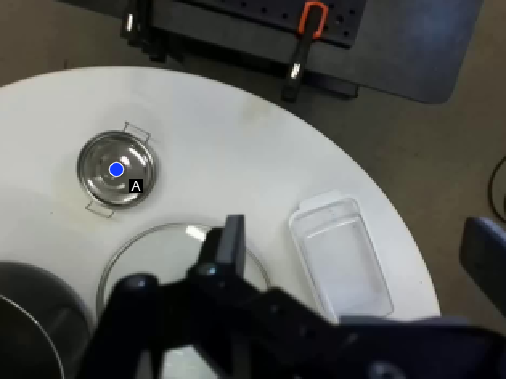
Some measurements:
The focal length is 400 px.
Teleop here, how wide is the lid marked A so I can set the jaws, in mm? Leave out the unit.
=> 96
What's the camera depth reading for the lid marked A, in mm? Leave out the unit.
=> 498
